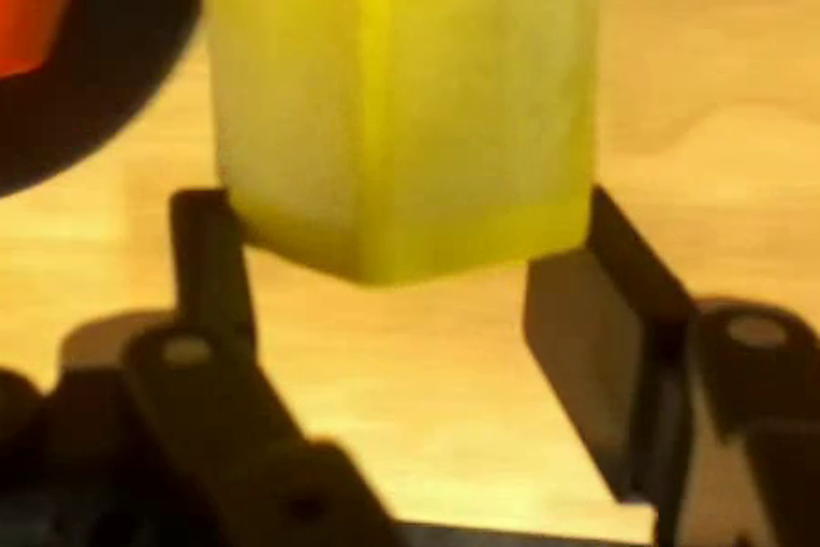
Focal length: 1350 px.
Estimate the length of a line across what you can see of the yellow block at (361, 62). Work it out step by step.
True size ≈ 4.4 cm
Endpoints: (210, 62), (597, 62)
Size in the image = 597 - 210 = 387 px
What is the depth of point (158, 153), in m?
0.351
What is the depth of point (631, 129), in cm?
32.1
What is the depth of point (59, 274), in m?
0.382
